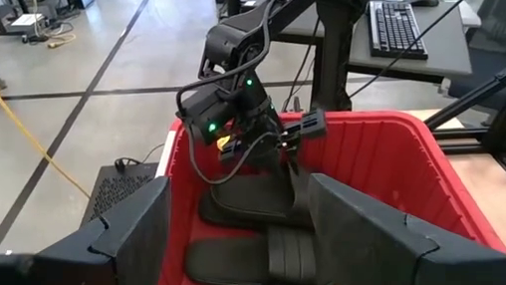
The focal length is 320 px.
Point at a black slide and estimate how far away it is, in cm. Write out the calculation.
Pixel: (253, 258)
Endpoints: (186, 255), (316, 259)
Apparent span = sqrt((316 - 186)^2 + (259 - 255)^2) = 130 px
Real span ≈ 21.3 cm
Distance from the camera = focal length * real span / apparent span = 320 * 21.3 / 130 = 52.4 cm
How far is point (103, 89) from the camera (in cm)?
286.9
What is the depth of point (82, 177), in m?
2.034
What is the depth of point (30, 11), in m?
4.318
